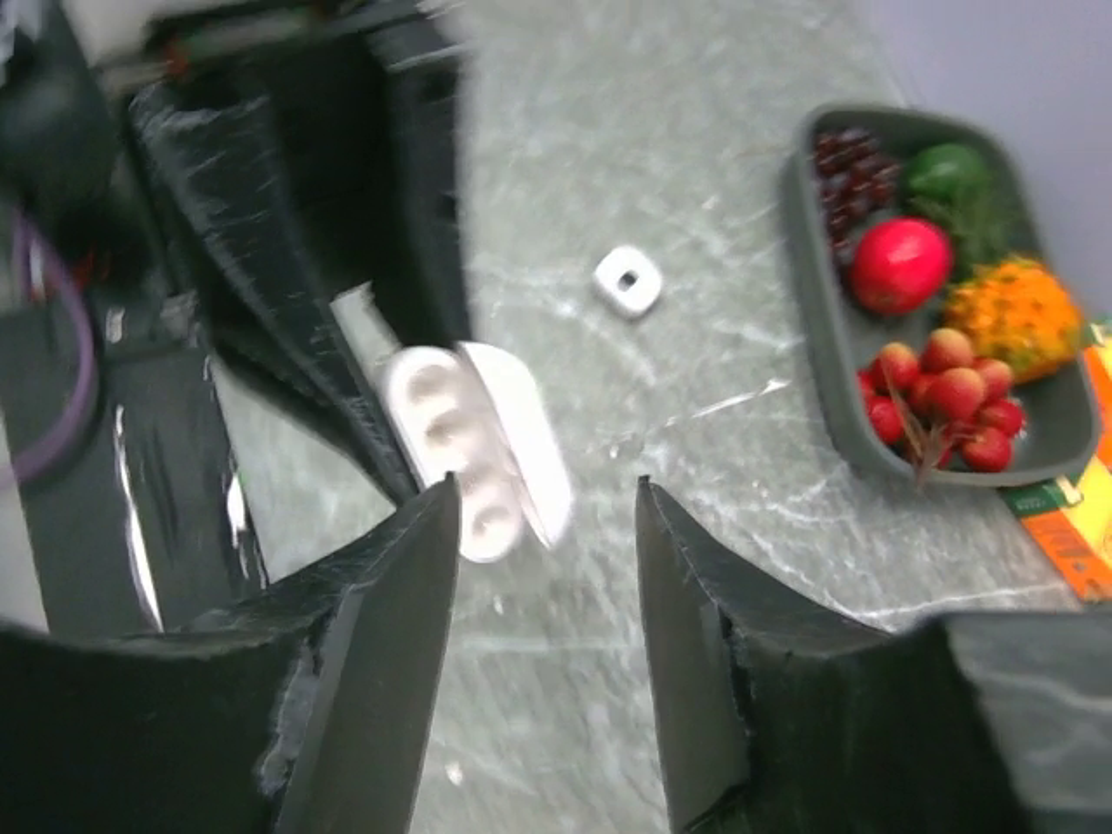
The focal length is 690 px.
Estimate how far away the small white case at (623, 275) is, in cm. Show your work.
True span ≈ 5.3 cm
Endpoints: (605, 257), (652, 304)
Span in the image = √((652 − 605)² + (304 − 257)²) = 66 px
Depth = focal length × true span / span in the image = 690 × 5.3 / 66 = 55.4 cm
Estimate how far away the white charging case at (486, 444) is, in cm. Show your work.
True span ≈ 3.9 cm
Endpoints: (414, 470), (549, 423)
Span in the image = √((549 − 414)² + (470 − 423)²) = 143 px
Depth = focal length × true span / span in the image = 690 × 3.9 / 143 = 18.8 cm
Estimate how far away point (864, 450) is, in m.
0.535
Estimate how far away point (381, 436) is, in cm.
18.7
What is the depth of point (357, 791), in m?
0.083
